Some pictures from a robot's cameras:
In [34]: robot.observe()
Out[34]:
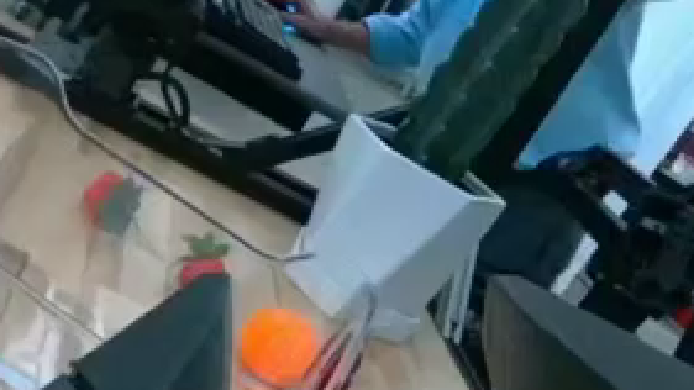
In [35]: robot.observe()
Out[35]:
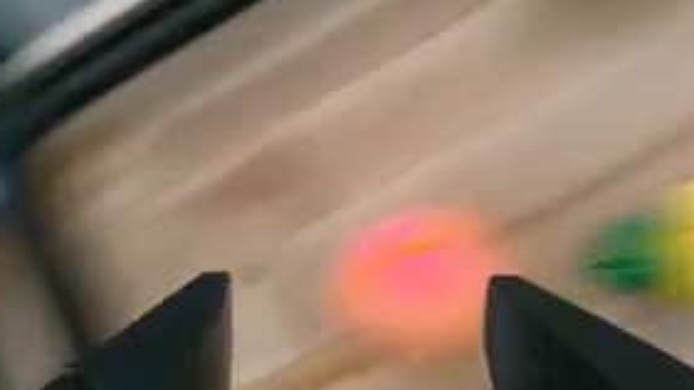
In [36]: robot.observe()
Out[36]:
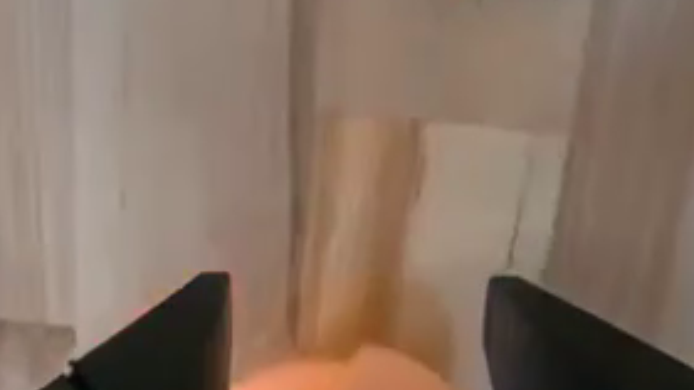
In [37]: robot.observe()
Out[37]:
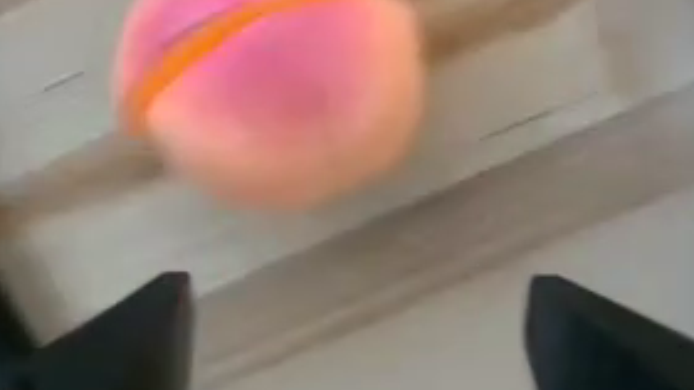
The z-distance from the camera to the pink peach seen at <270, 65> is 13.3 centimetres.
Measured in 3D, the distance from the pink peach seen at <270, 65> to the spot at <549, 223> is 8.1 centimetres.
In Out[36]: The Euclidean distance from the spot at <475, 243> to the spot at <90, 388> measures 9.2 centimetres.
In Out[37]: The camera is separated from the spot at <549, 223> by 18.3 centimetres.
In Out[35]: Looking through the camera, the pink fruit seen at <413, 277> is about 29.6 centimetres away.
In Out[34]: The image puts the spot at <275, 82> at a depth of 88.1 centimetres.
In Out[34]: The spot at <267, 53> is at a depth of 89.2 centimetres.
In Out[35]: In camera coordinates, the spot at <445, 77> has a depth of 32.4 centimetres.
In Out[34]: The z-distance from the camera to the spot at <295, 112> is 88.3 centimetres.
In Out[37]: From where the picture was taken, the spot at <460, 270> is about 18.8 centimetres away.
